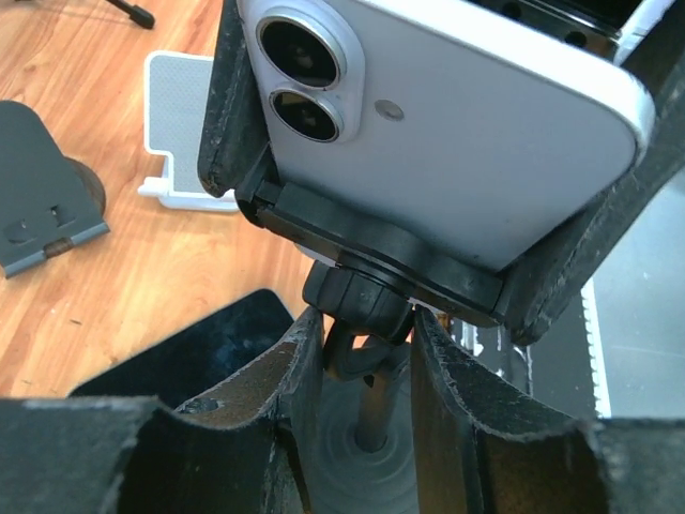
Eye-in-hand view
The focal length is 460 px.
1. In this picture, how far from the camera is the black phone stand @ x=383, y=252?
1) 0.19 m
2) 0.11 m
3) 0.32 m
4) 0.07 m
2
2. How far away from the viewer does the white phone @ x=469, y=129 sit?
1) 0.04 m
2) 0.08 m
2
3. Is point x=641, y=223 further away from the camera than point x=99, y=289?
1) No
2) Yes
2
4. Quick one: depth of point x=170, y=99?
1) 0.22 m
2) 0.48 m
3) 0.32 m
3
